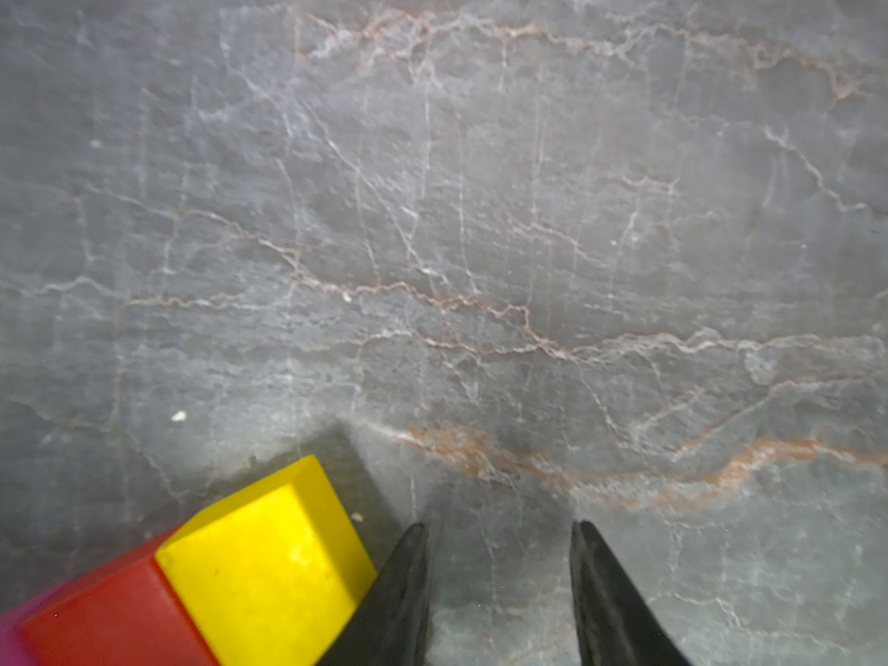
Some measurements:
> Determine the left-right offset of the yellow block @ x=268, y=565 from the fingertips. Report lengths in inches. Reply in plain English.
The left-right offset of the yellow block @ x=268, y=565 with respect to the end effector is 1.9 inches left.
